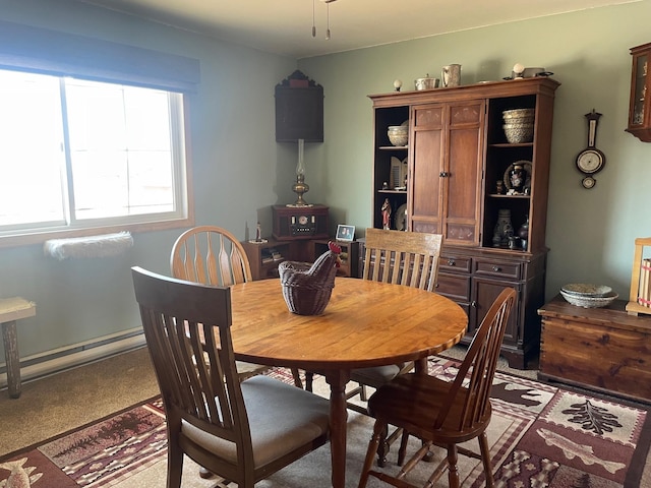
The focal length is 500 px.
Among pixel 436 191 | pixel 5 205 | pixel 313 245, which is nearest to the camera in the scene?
pixel 5 205

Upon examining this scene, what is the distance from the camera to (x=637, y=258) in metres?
2.92

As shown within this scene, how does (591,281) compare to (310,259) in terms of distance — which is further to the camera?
(310,259)

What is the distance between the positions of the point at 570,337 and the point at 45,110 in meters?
3.40

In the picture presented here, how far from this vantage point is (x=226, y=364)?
1.33m

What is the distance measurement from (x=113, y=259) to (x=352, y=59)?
8.21ft

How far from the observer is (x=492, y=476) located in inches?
77.7

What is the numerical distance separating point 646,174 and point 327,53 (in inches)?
104

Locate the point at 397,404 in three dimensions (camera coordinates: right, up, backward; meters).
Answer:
(0.25, -0.57, -1.77)

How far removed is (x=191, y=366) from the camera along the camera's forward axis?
4.76 feet

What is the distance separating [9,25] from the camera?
266 cm

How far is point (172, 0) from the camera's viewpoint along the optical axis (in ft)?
9.82

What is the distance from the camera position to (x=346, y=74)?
4262mm

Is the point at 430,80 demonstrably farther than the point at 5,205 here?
Yes

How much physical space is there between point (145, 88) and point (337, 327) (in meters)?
2.50

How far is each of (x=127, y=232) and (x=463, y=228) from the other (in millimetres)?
2282

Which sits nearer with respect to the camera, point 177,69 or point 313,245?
point 177,69

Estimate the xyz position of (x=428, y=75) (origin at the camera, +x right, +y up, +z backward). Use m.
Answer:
(0.79, 1.29, -3.81)

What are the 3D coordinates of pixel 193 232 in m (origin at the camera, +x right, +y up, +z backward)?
(-0.67, 0.06, -2.55)

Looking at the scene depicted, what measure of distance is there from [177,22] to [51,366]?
241cm

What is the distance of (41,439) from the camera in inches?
92.7

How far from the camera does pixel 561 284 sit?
346 centimetres

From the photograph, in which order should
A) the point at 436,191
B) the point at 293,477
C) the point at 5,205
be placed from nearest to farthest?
the point at 293,477 < the point at 5,205 < the point at 436,191
